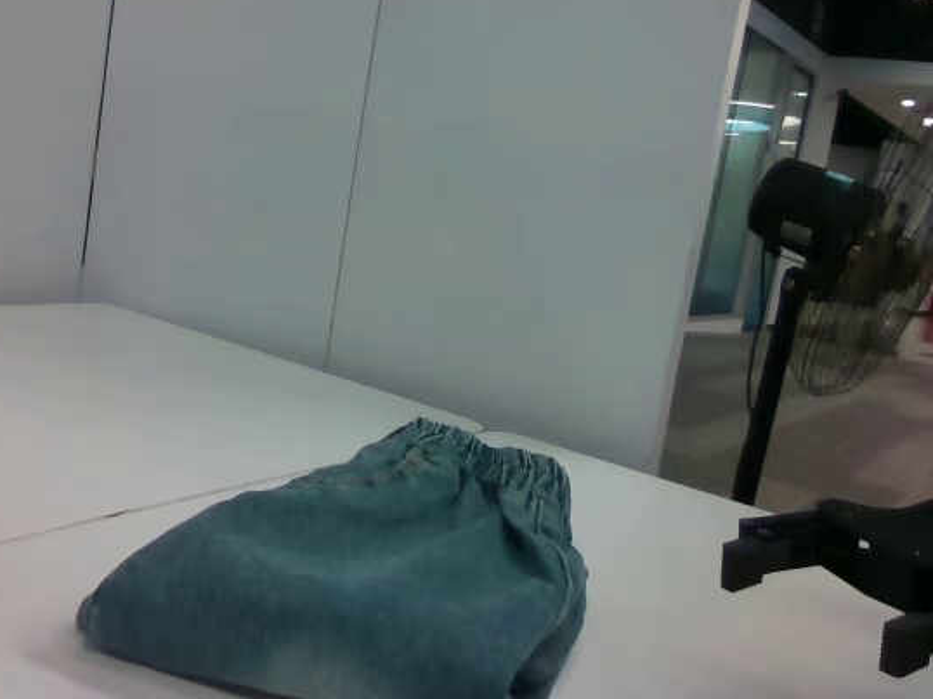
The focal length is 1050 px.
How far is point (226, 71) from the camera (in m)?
1.320
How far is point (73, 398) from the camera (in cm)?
92.3
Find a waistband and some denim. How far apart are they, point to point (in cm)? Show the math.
Waistband: at (514, 469), depth ~ 62.7 cm
Denim: at (415, 569), depth ~ 50.9 cm
Difference in the image plane ~ 7.0 cm
Depth difference = 62.7 - 50.9 = 11.8 cm
Distance = sqrt(difference in the image plane**2 + depth difference**2) = sqrt(7.0**2 + 11.8**2) = 13.7 cm
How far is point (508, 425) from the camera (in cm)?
111.2
